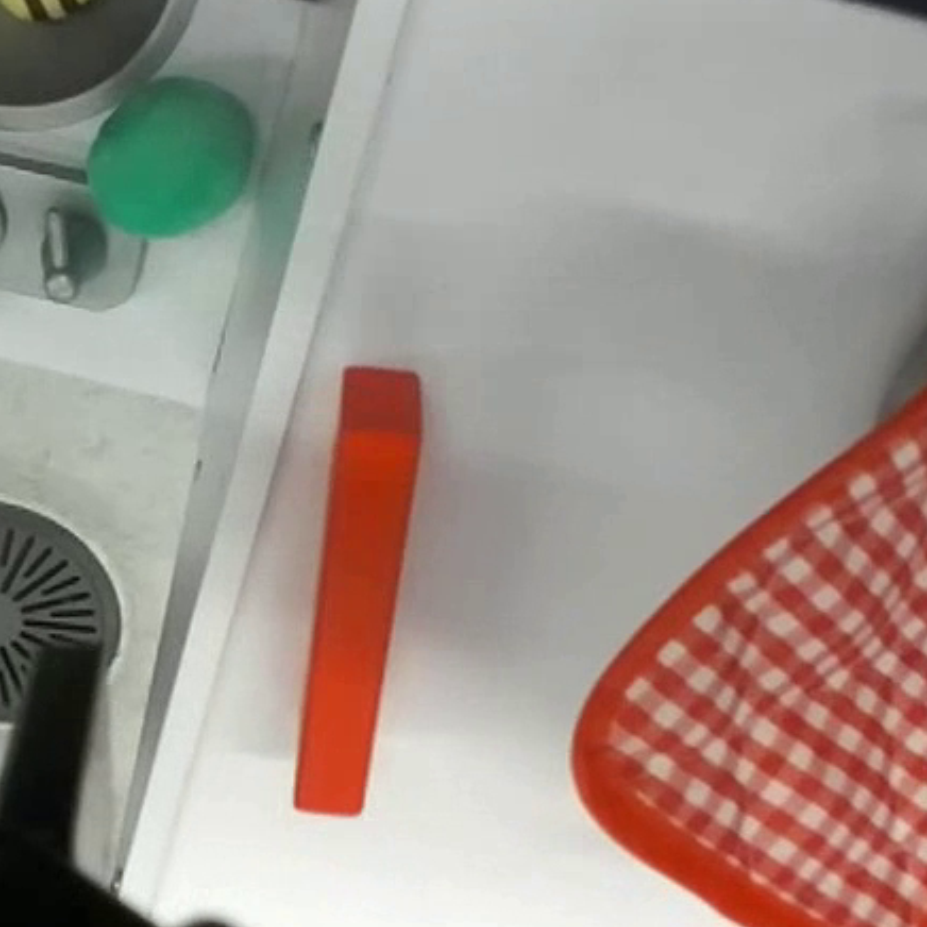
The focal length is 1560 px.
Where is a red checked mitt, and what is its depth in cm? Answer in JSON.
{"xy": [874, 617], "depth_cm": 24.2}
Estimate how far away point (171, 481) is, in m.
1.261
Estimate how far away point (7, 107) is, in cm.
66.4
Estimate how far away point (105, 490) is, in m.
1.275
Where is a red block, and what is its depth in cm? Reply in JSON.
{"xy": [360, 596], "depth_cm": 30.3}
